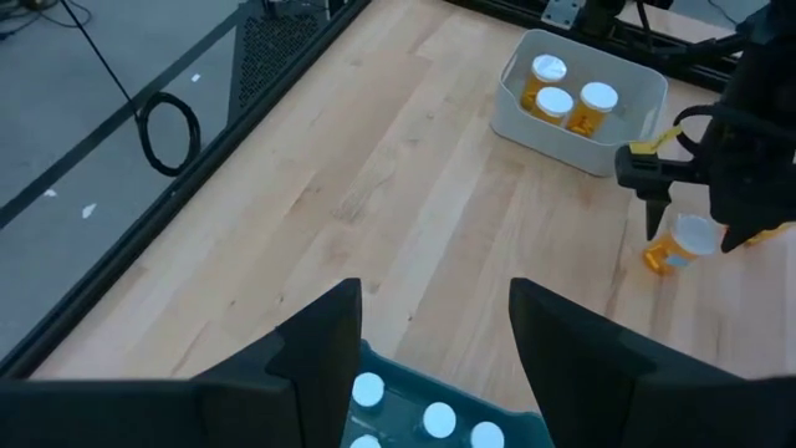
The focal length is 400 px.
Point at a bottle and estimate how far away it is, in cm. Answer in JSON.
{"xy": [598, 101], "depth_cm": 50.1}
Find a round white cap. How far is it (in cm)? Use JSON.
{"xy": [438, 416], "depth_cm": 32.4}
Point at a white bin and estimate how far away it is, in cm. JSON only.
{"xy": [639, 85], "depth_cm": 53.1}
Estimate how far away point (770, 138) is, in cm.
31.3
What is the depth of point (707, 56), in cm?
59.5
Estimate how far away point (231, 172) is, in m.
0.502
